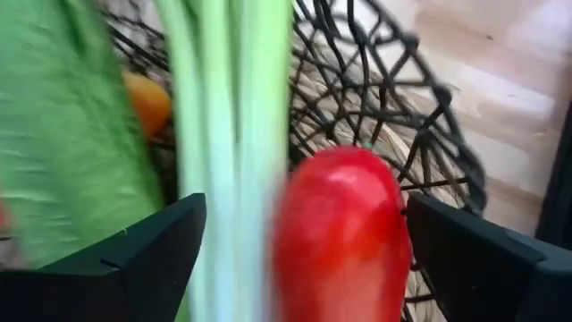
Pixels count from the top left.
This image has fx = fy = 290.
When a scanner sweeps this picture from top to bottom, does it reach the red pepper at [344, 233] earlier than the white stalks at [227, 134]? No
In a left-right mirrored copy of the photo, which side of the white stalks at [227, 134] is the red pepper at [344, 233] on, left or right? Left
If you packed items into a bag while scanning the picture left to right, would the white stalks at [227, 134] go in after the red pepper at [344, 233]? No
